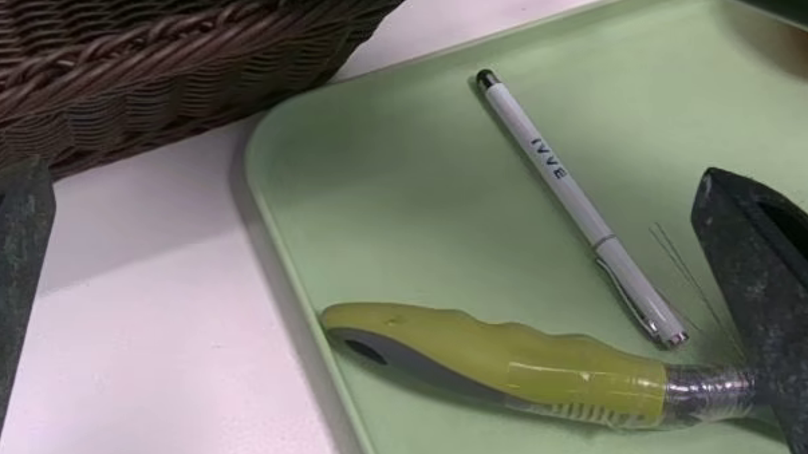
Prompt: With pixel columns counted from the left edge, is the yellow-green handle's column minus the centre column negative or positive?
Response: positive

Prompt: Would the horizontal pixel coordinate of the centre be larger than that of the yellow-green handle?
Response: no

